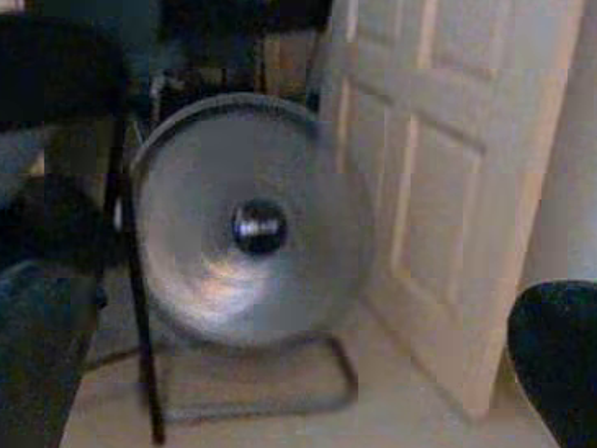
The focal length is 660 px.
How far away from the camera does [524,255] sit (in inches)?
40.53

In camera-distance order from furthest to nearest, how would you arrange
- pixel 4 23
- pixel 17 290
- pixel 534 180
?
pixel 534 180, pixel 4 23, pixel 17 290

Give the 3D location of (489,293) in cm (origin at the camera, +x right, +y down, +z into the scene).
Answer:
(30.7, 11.3, 109.1)

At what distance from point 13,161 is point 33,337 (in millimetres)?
914

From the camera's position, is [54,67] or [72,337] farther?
[54,67]

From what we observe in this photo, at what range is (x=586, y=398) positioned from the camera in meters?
0.09

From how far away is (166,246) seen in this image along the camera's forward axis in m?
1.05

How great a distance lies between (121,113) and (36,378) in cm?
88.0

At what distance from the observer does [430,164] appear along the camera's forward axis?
120.6 centimetres

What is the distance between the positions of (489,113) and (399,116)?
0.820 feet

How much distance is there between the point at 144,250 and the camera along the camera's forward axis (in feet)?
3.40

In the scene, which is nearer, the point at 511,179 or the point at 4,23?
the point at 4,23

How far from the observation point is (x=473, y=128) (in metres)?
1.09

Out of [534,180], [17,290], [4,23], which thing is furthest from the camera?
[534,180]

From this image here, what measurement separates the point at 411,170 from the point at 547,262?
305 millimetres

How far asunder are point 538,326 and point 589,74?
96.5cm

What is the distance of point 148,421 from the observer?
3.639 feet

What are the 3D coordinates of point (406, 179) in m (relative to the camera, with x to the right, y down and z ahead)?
(0.203, -0.085, 1.280)

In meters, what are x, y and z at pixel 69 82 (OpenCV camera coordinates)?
(-0.295, -0.182, 0.843)

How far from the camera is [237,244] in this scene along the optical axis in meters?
1.07

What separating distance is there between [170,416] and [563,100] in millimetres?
795

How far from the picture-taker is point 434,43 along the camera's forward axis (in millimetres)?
1159
